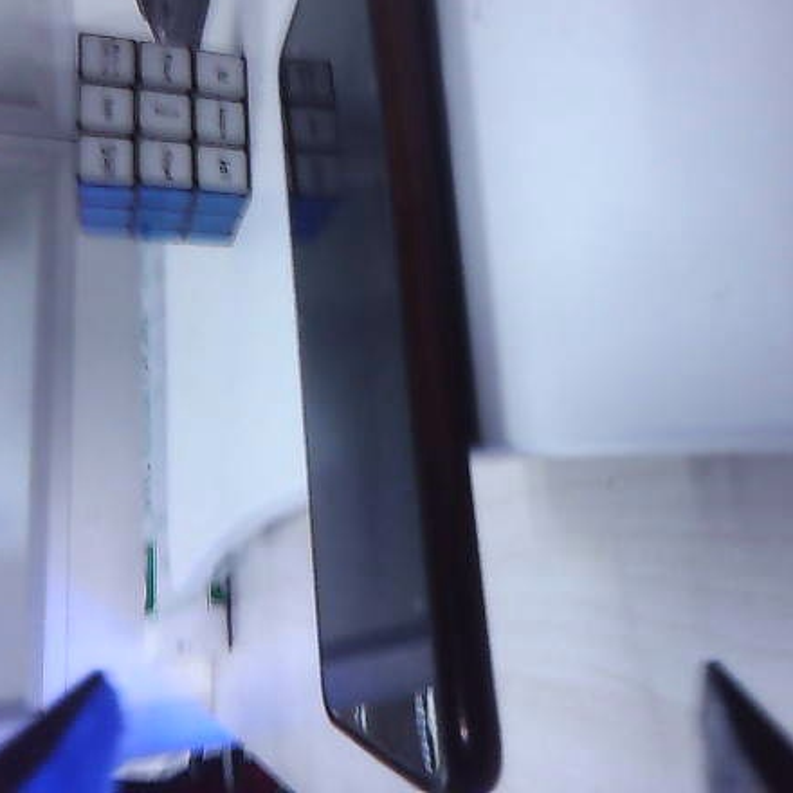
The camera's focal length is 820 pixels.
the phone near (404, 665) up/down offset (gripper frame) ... down by 2 centimetres
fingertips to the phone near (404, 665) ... 3 centimetres
